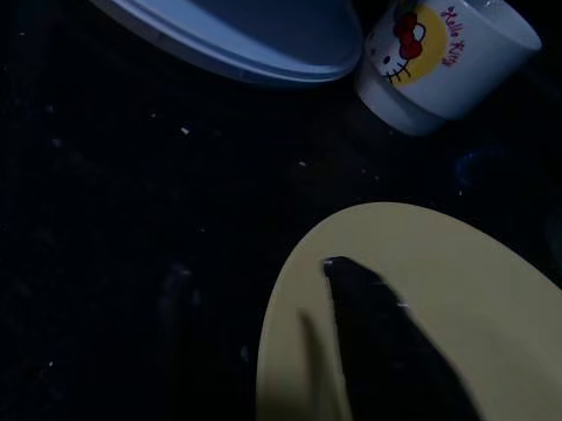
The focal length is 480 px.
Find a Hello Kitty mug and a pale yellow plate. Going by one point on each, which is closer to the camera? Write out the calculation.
Hello Kitty mug: at (448, 41), depth ≈ 25.9 cm
Pale yellow plate: at (518, 339), depth ≈ 19.6 cm
Compare the depths: 19.6 < 25.9
Answer: pale yellow plate
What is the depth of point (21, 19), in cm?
22.2
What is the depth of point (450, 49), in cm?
26.0
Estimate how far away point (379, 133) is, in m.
0.30
